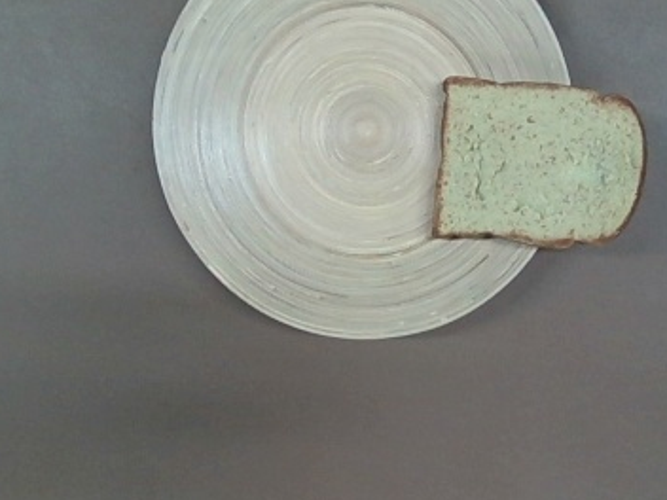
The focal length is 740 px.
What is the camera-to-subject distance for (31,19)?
58.1 centimetres

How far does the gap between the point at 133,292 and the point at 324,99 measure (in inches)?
8.42

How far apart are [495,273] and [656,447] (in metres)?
0.195

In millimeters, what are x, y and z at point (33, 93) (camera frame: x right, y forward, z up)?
(-227, 588, 119)

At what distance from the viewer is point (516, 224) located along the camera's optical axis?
506mm

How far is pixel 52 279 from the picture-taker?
60.3 cm

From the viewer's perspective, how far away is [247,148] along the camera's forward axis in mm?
558

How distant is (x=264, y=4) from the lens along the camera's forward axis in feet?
1.761

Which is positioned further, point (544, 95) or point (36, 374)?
point (36, 374)

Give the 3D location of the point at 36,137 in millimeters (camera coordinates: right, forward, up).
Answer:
(-226, 591, 86)

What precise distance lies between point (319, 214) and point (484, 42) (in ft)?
0.570

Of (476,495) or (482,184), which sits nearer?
(482,184)

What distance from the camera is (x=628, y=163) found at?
0.476 m

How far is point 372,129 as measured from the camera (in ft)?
1.807

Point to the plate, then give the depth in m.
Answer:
[309,194], 0.560 m

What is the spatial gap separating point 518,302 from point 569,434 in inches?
4.52

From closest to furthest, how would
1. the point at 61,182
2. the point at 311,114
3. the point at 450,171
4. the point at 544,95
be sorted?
the point at 544,95 → the point at 450,171 → the point at 311,114 → the point at 61,182

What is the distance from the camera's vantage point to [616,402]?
55.3 centimetres
